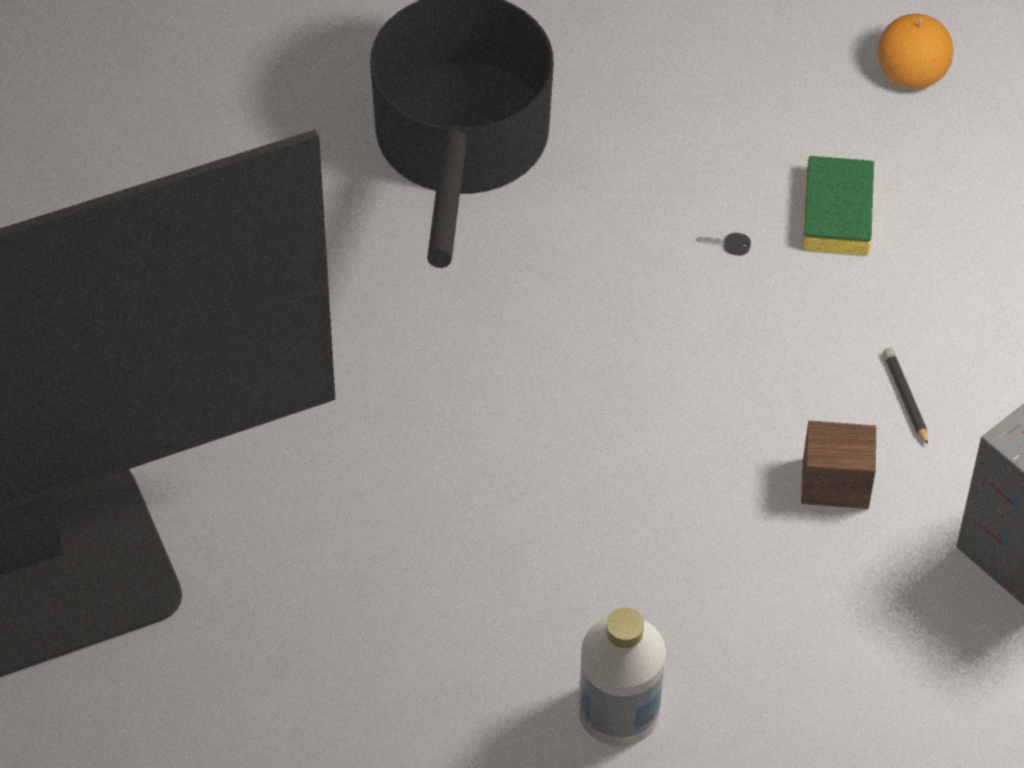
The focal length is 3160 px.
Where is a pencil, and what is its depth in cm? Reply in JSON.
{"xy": [905, 393], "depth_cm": 280.2}
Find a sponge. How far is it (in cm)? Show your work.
Position in the image: (838, 205)
Edges: (805, 203), (872, 207)
Size in the image = sqrt((872 - 805)**2 + (207 - 203)**2) = 67 px
Real size ~ 6.2 cm
Distance = focal length * real size / size in the image = 3160 * 6.2 / 67 = 292.4 cm
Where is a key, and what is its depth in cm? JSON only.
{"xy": [731, 243], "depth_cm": 290.9}
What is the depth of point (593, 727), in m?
2.593
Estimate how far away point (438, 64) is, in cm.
303.3
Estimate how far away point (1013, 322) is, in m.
2.862
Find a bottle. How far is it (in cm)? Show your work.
Position in the image: (621, 678)
Edges: (580, 673), (662, 679)
Size in the image = sqrt((662 - 580)**2 + (679 - 673)**2) = 82 px
Real size ~ 6.6 cm
Distance = focal length * real size / size in the image = 3160 * 6.6 / 82 = 254.3 cm
